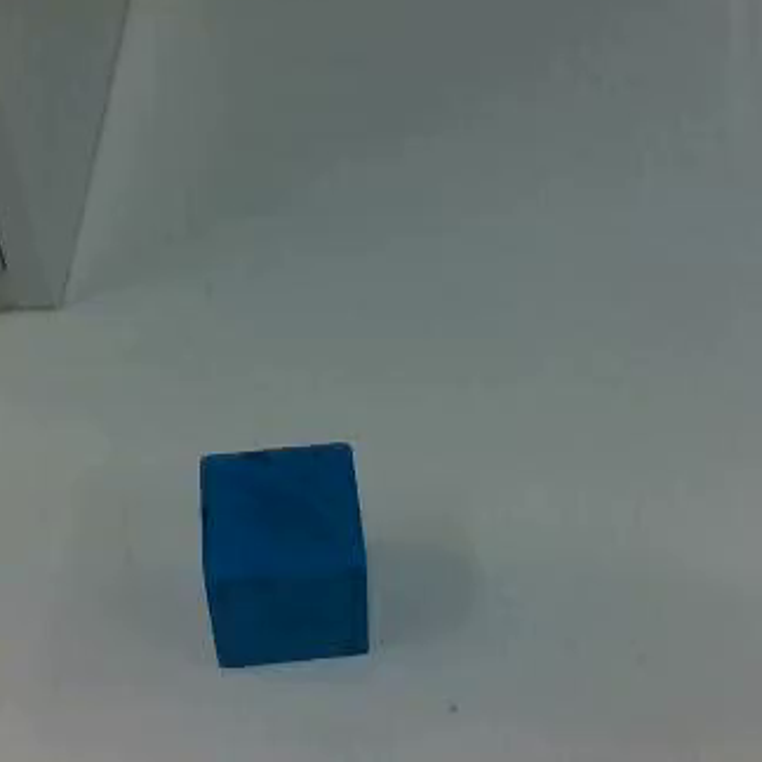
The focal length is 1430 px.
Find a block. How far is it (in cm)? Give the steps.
Position in the image: (285, 544)
Endpoints: (273, 449), (294, 660)
Size in the image = √((294 - 273)² + (660 - 449)²) = 212 px
Real size ≈ 6.8 cm
Distance from the camera = focal length × real size / size in the image = 1430 × 6.8 / 212 = 45.9 cm
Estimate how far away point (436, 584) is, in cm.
48.0
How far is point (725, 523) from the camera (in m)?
0.490
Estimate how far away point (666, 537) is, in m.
0.488
